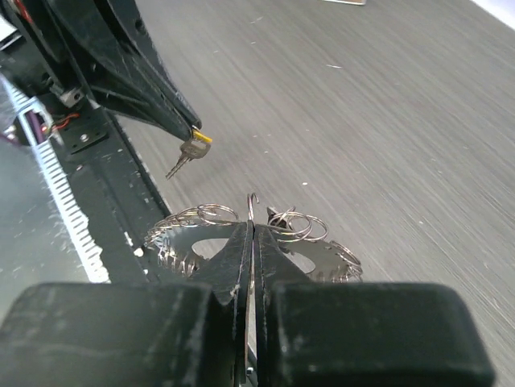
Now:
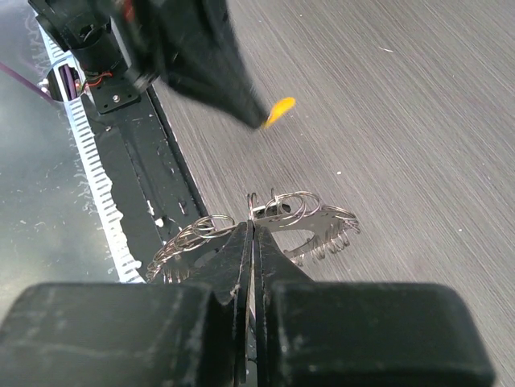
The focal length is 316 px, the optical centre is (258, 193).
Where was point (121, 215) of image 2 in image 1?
[100, 250]
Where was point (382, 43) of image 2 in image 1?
[330, 60]
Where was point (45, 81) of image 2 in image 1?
[11, 128]
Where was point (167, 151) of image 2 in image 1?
[140, 182]
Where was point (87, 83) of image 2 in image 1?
[54, 126]
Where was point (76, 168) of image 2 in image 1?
[49, 210]
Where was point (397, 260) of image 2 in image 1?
[368, 258]
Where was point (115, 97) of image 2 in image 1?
[83, 136]
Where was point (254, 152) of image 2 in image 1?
[223, 174]
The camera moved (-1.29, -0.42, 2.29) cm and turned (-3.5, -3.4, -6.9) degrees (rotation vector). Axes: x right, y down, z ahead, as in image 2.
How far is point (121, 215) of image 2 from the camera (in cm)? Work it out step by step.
Match in image 1: (100, 250)
Lens distortion: small
Corrected for the turn = (100, 250) rotated by (3.5, 3.4, 6.9) degrees = (119, 211)
Shift in y = 211 − 215 = -4 px, too small to triangulate
Estimated depth ≈ 43.5 cm
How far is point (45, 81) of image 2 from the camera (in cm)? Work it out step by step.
Match in image 1: (11, 128)
Lens distortion: small
Corrected for the turn = (11, 128) rotated by (3.5, 3.4, 6.9) degrees = (46, 83)
Shift in y = 83 − 81 = 2 px, too small to triangulate
Estimated depth ≈ 52.0 cm
